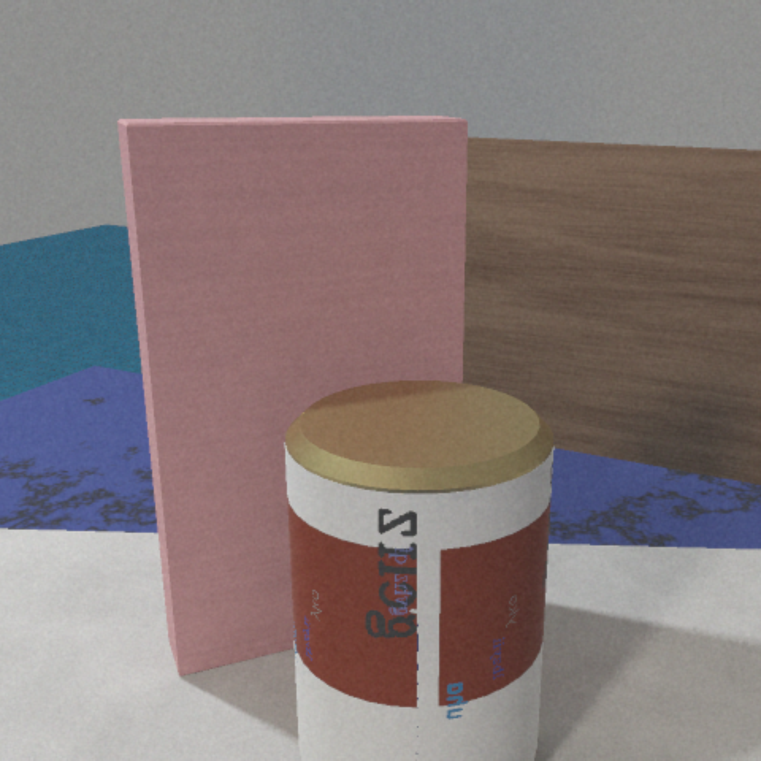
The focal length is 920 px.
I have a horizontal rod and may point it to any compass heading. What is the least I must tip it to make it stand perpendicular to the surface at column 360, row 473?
approximately 45 degrees
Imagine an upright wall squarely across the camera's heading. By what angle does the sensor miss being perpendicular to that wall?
approximately 71 degrees
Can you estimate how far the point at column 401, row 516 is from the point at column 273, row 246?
approximately 11 cm
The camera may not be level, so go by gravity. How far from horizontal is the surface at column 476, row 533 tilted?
approximately 90 degrees
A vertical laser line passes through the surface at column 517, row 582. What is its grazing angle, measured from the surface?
approximately 0 degrees
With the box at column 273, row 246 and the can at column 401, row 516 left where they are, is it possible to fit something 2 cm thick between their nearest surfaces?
yes
